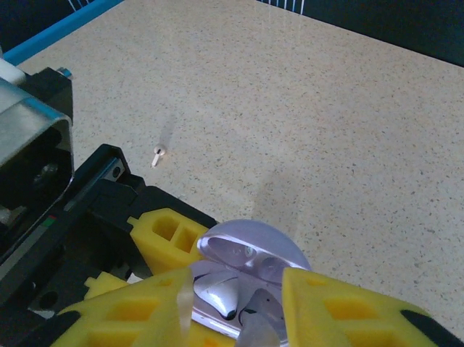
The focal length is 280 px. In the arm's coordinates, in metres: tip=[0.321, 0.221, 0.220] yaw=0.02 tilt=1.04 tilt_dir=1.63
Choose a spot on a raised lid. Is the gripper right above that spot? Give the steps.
Raised lid: at (250, 250)
Spot straight below the gripper: (239, 288)
Error right in the image ~ 0.004 m
Error up in the image ~ 0.013 m
Image right, in the arm's axes = (cos(yaw), sin(yaw)) = (cos(0.02), sin(0.02)) = (1.000, 0.020)
Image up, in the arm's axes = (-sin(yaw), cos(yaw)) = (-0.020, 1.000)
Move = error right * image right + error up * image up = 0.004 * (1.000, 0.020) + 0.013 * (-0.020, 1.000) = (0.004, 0.013) m
New position = tip + move = (0.321, 0.221) + (0.004, 0.013) = (0.325, 0.234) m
Distance to move = sqrt(0.004**2 + 0.013**2) = 0.014 m
Lined up (within 0.02 m)? 0.014 < 0.02, so yes
